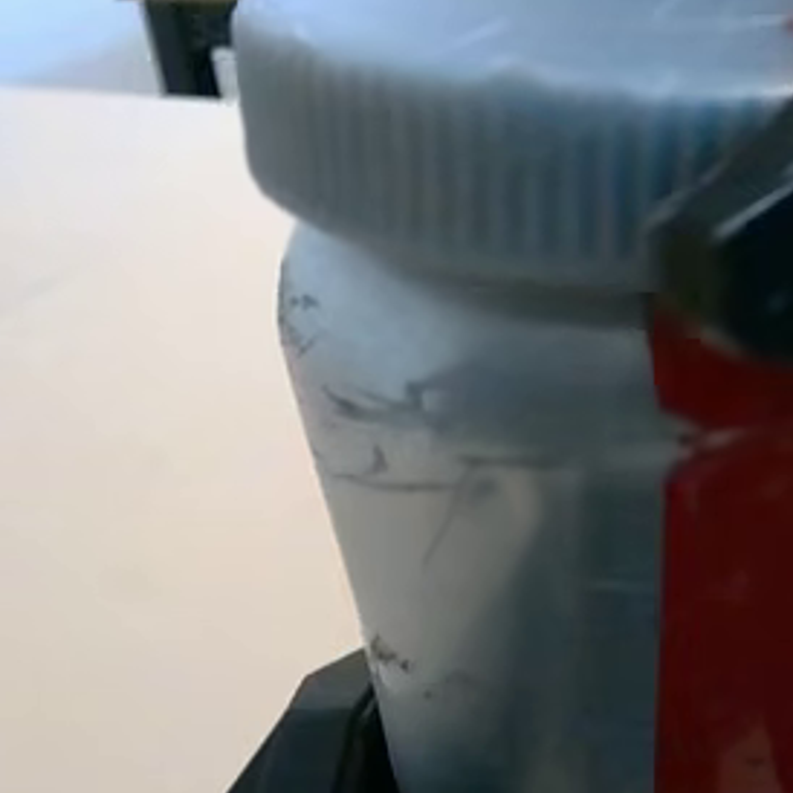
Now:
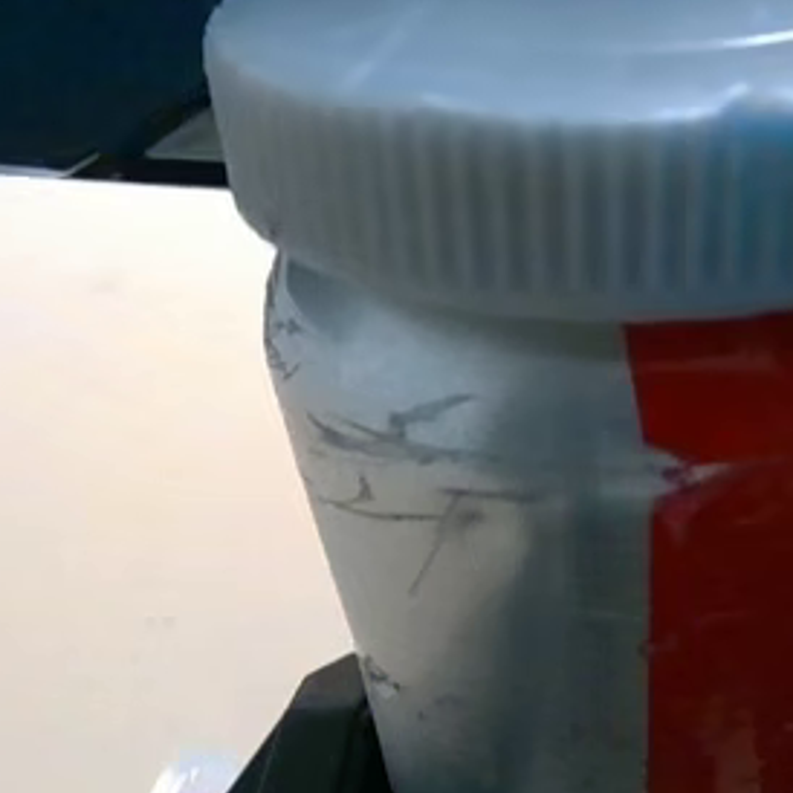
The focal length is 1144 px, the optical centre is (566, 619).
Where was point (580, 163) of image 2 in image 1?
moved
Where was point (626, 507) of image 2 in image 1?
moved
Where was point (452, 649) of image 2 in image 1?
moved
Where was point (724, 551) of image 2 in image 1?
moved
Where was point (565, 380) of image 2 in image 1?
moved
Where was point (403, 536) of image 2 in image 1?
moved
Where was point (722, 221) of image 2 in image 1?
moved
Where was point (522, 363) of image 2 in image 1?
moved
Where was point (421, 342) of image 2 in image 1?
moved
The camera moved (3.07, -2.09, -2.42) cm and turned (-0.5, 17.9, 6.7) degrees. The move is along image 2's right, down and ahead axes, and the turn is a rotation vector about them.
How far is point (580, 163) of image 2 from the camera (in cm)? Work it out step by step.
Same point in image 1: it moved, so can't triangulate
Estimated depth ≈ 5.7 cm
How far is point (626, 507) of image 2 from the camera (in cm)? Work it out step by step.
Same point in image 1: it moved, so can't triangulate
Estimated depth ≈ 7.0 cm
